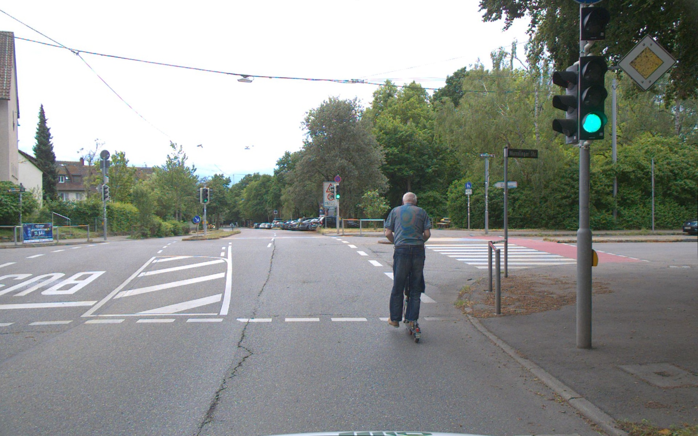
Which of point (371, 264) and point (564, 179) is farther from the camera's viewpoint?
point (564, 179)

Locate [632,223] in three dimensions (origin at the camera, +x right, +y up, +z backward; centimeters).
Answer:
(1745, -52, -3691)

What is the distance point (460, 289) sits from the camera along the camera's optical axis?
12.1 m

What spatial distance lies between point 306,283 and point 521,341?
6.51 metres

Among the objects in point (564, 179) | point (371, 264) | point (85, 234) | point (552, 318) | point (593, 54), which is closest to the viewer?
point (593, 54)

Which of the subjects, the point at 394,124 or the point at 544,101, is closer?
the point at 544,101

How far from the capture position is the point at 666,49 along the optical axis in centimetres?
611

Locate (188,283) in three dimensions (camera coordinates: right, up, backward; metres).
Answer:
(-3.58, -1.42, -12.60)

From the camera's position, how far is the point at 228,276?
1382cm

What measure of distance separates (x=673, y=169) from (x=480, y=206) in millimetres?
12323

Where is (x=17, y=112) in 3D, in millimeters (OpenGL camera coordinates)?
(-28505, 8272, -49705)

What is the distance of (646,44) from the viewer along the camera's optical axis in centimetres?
618

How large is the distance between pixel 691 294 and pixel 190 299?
28.6 ft

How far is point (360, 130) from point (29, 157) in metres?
46.0

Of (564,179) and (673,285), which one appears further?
(564,179)

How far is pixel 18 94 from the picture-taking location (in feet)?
160

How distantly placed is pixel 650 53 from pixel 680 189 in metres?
40.0

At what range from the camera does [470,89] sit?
145 ft

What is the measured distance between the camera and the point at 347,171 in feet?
147

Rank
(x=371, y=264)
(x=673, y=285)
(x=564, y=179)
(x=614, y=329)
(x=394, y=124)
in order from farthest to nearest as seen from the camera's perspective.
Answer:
(x=394, y=124) → (x=564, y=179) → (x=371, y=264) → (x=673, y=285) → (x=614, y=329)

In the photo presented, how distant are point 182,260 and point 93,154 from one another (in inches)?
2353

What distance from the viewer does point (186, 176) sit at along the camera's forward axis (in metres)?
58.5

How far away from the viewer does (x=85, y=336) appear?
7.44 metres
